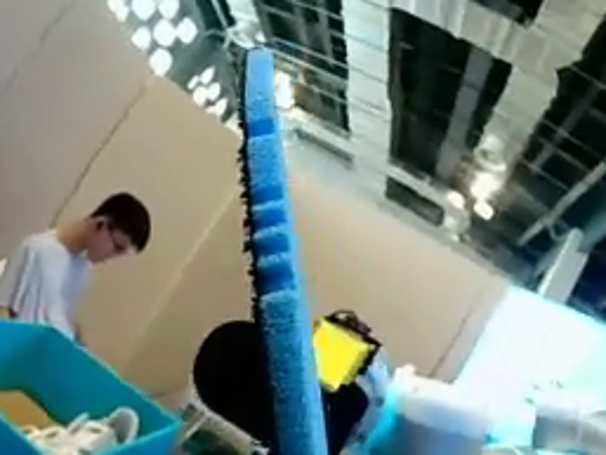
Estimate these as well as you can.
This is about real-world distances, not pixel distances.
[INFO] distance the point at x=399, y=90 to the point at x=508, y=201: 227 cm
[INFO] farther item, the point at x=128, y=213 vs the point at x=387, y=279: the point at x=387, y=279
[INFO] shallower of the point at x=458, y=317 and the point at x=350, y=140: the point at x=458, y=317
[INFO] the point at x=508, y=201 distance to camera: 698 cm
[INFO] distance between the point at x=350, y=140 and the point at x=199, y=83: 237 cm
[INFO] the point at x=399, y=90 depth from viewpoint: 657 cm
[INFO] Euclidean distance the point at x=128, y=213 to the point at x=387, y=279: 136 cm
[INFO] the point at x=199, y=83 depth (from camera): 695 cm
